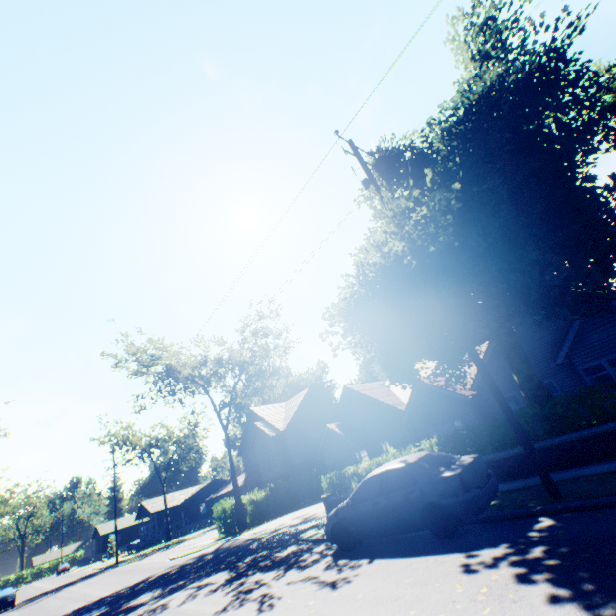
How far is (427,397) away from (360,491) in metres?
14.3

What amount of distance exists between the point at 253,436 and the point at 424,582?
3349cm

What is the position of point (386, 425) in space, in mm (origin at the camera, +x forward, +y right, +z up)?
(24801, 6154, -9229)

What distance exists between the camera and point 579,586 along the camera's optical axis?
12.1 feet

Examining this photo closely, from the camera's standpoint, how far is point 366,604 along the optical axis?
505 cm

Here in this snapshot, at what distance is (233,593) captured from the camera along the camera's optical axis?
820 cm

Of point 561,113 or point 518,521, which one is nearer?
point 518,521

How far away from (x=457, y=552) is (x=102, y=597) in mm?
18181

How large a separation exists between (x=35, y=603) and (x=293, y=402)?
2653 cm

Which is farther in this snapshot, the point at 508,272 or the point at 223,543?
the point at 223,543

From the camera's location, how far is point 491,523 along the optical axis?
686cm

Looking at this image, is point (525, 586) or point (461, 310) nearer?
point (525, 586)

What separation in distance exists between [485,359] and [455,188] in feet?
49.8

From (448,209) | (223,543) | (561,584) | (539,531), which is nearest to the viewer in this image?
(561,584)

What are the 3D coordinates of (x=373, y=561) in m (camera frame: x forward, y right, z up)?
(6.96, 1.43, -5.60)

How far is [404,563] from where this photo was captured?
20.4ft

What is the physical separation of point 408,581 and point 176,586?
10.6 m

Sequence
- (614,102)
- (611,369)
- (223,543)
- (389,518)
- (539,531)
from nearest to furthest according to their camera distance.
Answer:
(539,531) < (389,518) < (614,102) < (611,369) < (223,543)

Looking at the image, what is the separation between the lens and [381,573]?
612cm

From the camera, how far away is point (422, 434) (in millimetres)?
21317

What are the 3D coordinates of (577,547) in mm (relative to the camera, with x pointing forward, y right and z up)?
(4567, 3872, -3453)

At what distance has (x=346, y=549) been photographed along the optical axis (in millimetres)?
8543

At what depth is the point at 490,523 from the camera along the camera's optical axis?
22.6ft
